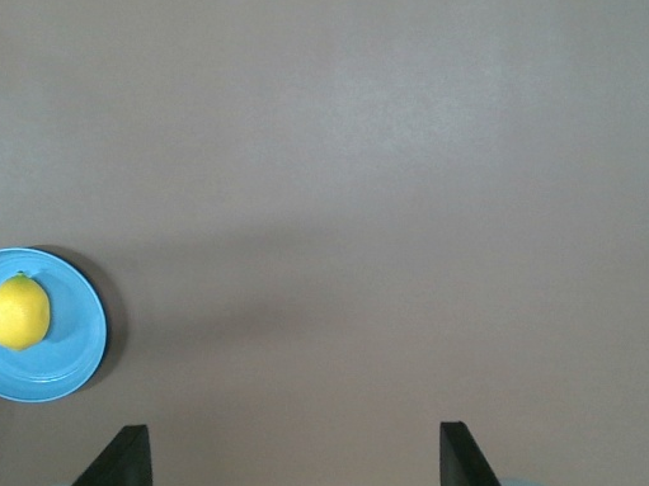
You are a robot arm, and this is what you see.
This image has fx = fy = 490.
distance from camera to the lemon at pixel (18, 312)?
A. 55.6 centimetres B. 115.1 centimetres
A.
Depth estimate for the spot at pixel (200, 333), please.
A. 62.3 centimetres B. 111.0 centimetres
A.
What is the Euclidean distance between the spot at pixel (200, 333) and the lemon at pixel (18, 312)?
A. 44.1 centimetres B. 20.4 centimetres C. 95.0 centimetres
B.
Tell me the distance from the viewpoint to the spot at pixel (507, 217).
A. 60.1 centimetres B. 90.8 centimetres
A.
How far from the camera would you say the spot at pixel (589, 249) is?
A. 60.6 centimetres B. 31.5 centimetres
A.
